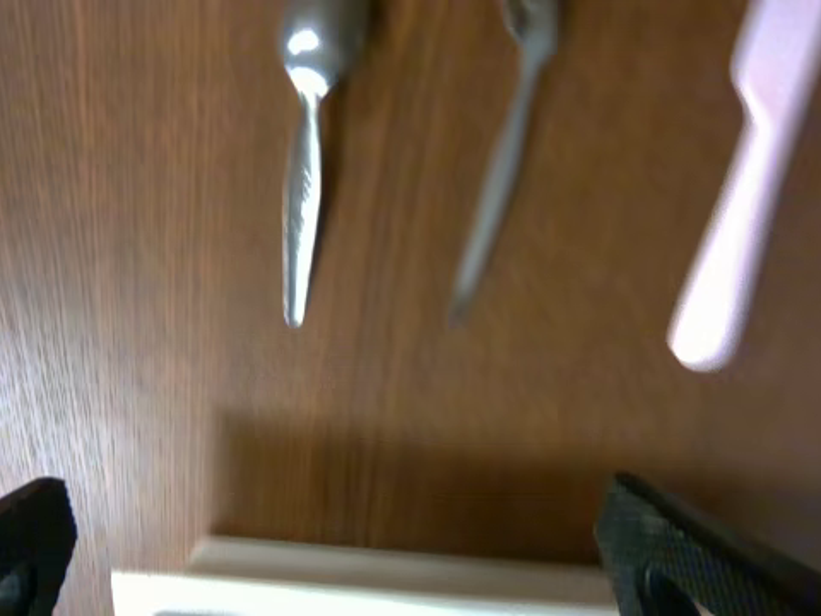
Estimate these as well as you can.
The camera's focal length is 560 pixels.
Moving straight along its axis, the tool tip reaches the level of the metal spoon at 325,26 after 13.3 centimetres.
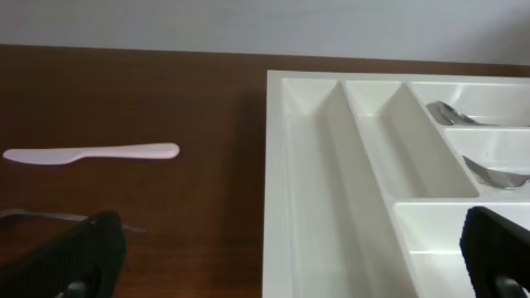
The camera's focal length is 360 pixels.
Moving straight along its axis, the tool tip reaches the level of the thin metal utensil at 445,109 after 33.3 centimetres.
